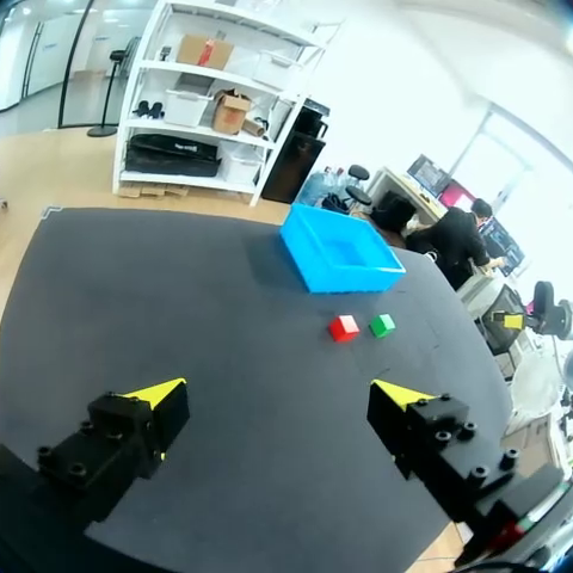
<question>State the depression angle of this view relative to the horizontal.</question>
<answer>40 degrees</answer>
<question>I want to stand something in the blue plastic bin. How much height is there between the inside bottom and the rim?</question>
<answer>0.07 m</answer>
